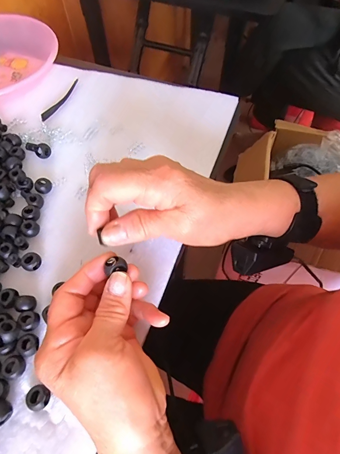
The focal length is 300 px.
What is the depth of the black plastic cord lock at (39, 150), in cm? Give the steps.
Endpoints: (25, 149), (51, 150)
Physical size ≈ 3.1 cm
Size in pixels = √((51 − 25)² + (150 − 149)²) = 26 px
Depth = focal length × physical size / size in pixels = 300 × 3.1 / 26 = 35.8 cm
